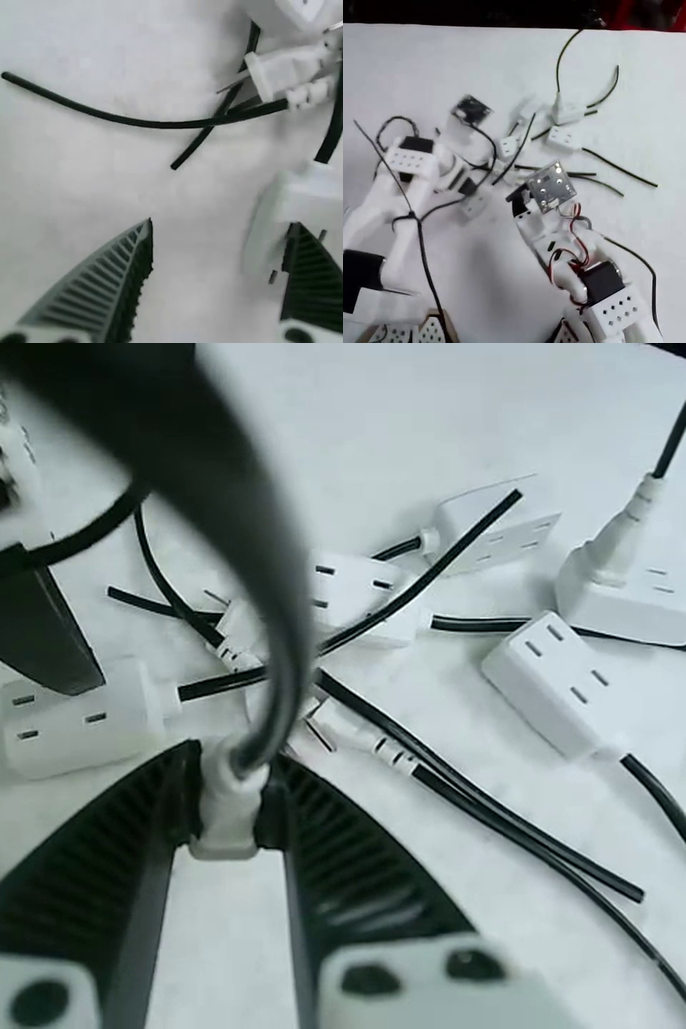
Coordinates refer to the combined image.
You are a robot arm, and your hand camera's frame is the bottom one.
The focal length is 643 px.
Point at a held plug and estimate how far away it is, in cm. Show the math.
Pixel: (223, 827)
Edge pixels: (200, 797), (259, 805)
Size in pixels = √((259 - 200)² + (805 - 797)²) = 60 px
Real size ≈ 1.2 cm
Distance from the camera = focal length · real size / size in pixels = 643 · 1.2 / 60 = 12.9 cm
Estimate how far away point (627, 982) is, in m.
0.194
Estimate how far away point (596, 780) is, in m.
0.225
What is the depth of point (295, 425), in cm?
29.8
